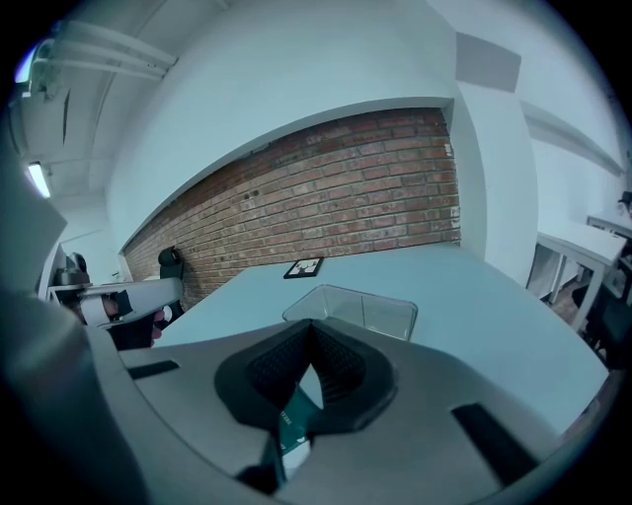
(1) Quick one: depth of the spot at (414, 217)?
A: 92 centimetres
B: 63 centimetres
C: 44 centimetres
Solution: B
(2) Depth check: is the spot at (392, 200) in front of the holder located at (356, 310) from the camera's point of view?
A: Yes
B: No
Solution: B
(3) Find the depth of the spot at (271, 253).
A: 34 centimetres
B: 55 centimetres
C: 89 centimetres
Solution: C
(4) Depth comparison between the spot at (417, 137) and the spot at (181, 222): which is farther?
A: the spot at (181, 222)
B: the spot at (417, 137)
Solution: A
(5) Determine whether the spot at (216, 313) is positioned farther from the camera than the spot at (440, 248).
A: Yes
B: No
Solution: B
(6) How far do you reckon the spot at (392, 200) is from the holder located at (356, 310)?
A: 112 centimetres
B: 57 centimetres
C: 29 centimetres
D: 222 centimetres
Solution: B
